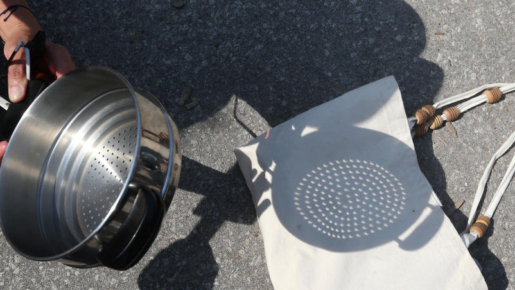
Of point (194, 15) and the stainless steel colander @ (88, 173), which has the smaller depth?

the stainless steel colander @ (88, 173)

From this vantage point, how far off is the white fabric bag @ (358, 228)? A rough figure will do.

72 cm

Which is the far one, point (393, 134) or point (261, 80)?

point (261, 80)

Give me the direct distance from point (194, 15) to the white fabric bag @ (358, 228). A rough figure will do.

48 cm

Compute the depth of point (455, 199) in camera coordinates. A rough figure will do.

81 cm

Give me the direct distance from point (261, 80) to the stainless steel colander @ (88, 173). A rough figure will do.

34 cm

